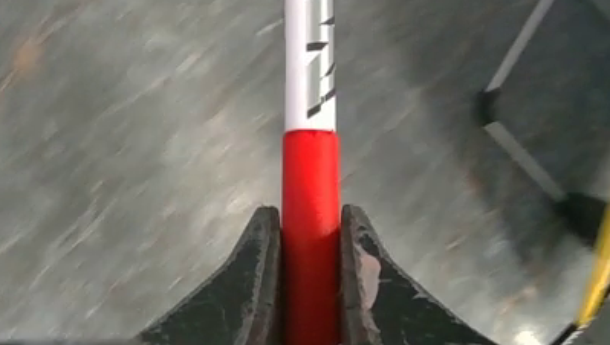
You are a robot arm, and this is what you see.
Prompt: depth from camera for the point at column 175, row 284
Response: The estimated depth of the point at column 175, row 284 from the camera is 0.352 meters.

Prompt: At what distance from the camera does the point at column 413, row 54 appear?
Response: Looking through the camera, the point at column 413, row 54 is about 0.424 meters away.

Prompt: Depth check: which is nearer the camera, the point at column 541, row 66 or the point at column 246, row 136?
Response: From the camera's viewpoint, the closer of the point at column 541, row 66 and the point at column 246, row 136 is the point at column 246, row 136.

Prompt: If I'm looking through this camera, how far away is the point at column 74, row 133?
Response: Measured from the camera, the point at column 74, row 133 is 0.329 meters away.

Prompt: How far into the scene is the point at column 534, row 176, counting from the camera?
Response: From where the picture was taken, the point at column 534, row 176 is about 0.468 meters away.

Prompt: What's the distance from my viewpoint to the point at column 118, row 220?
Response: From where the picture was taken, the point at column 118, row 220 is about 0.339 meters away.

